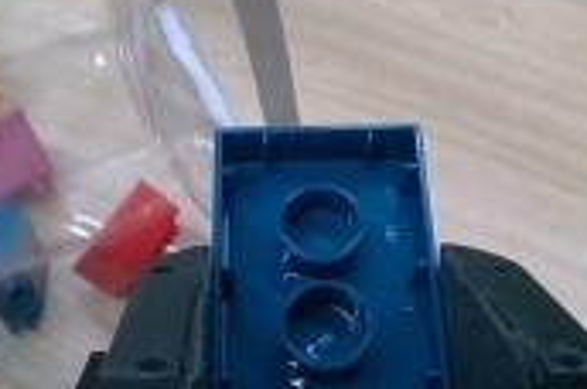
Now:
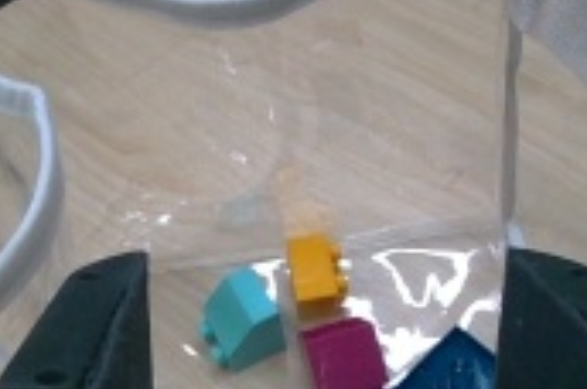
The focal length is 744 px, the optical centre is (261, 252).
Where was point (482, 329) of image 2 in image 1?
[138, 102]
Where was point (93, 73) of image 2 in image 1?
out of view
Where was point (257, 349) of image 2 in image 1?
out of view
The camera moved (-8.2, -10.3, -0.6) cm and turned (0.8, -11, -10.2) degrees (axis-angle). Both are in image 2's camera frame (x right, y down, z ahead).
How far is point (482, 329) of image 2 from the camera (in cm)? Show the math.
Same point in image 1: (138, 102)
Lens distortion: small
Corrected for the turn = (138, 102) rotated by (-0.8, 11, 10.2) degrees = (308, 108)
Shift in y = 108 - 329 = -221 px
Pixels from centre = 108 - 252 = -144 px
Depth = (focal length * move down - pixels from centre * move ahead) / shift = (744 * (-10.3) - (-144) * (-0.6)) / (-221) = (-7663.2 - 86.4) / (-221) = -7749.6 / (-221) = 35.1 cm
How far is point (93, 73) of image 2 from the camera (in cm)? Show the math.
Same point in image 1: out of view, so can't triangulate
Depth ~ 50.8 cm
